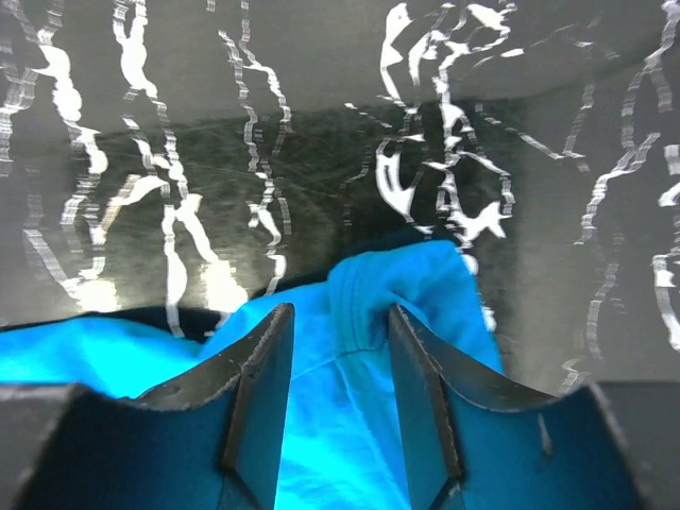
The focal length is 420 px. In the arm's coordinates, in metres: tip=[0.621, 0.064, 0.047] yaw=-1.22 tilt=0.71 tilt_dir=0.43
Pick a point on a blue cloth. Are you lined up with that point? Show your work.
Blue cloth: pixel (341, 454)
Spot straight below the gripper: (340, 309)
Offset right in the image ≈ -0.001 m
Offset up in the image ≈ -0.063 m
Image right, in the arm's axes = (cos(yaw), sin(yaw)) = (cos(-1.22), sin(-1.22)) = (0.344, -0.939)
Image up, in the arm's axes = (-sin(yaw), cos(yaw)) = (0.939, 0.344)
Move = offset right × image right + offset up × image up = -0.001 × (0.344, -0.939) + (-0.063) × (0.939, 0.344) = (-0.060, -0.021) m
Goal = tip + move = (0.621, 0.064) + (-0.060, -0.021) = (0.561, 0.043) m
Distance to move = √((-0.060)² + (-0.021)²) = 0.064 m
Lined up (within 0.02 m)? 0.064 ≥ 0.02, so no
